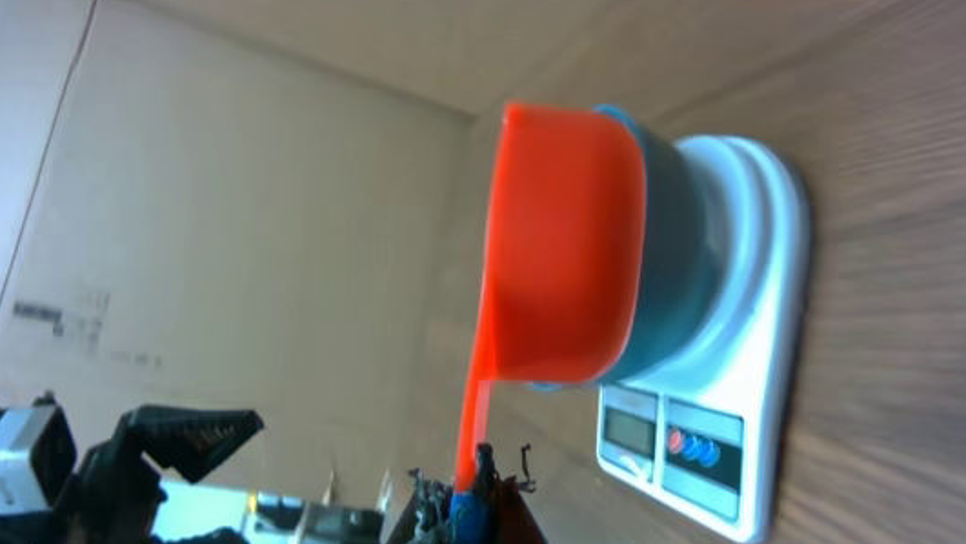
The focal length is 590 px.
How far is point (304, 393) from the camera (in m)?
1.08
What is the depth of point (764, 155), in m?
0.32
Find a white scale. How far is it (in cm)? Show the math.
Location: (690, 417)
Edge pixels: (676, 510), (736, 136)
Apparent size = √((736 − 676)² + (510 − 136)²) = 379 px
Physical size ≈ 21.4 cm
Depth = focal length × physical size ÷ apparent size = 590 × 21.4 ÷ 379 = 33.3 cm
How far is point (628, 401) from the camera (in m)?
0.39
